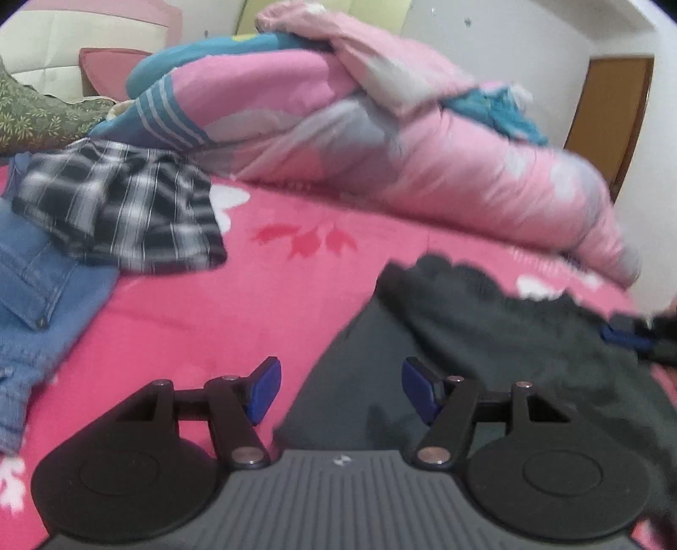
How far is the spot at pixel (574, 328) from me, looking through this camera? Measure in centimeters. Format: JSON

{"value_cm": 32.9}

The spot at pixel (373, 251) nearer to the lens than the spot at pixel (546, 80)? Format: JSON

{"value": true}

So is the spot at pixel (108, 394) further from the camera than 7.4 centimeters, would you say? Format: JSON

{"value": true}

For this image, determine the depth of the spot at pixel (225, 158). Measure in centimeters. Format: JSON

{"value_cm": 46.3}

